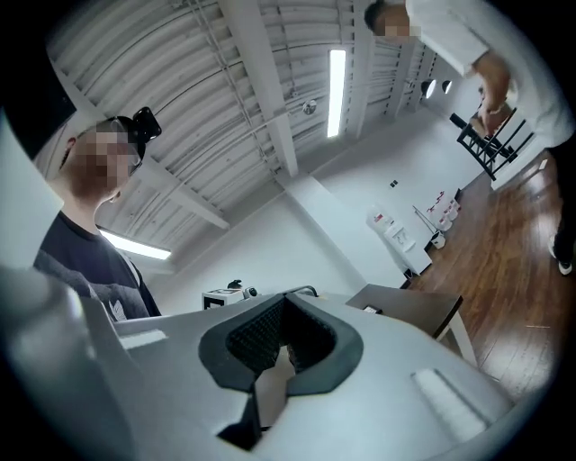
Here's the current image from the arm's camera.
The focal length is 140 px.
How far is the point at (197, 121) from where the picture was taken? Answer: 44.3 in
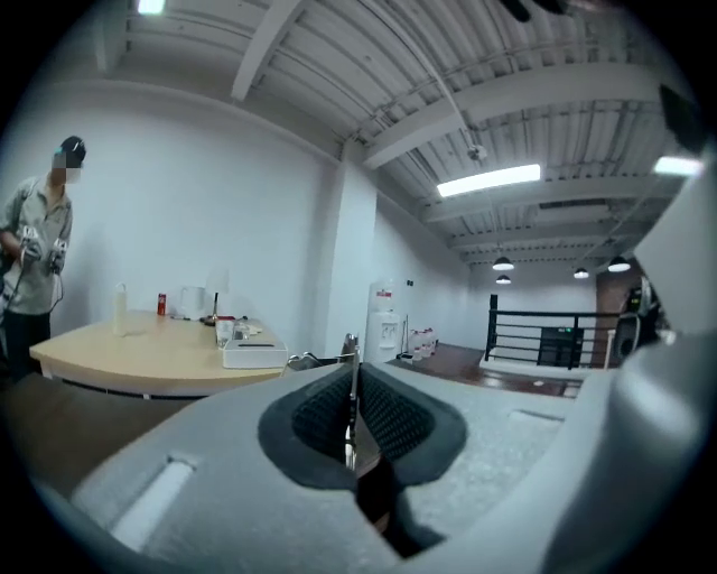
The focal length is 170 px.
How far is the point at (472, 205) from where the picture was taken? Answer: 97.6 in
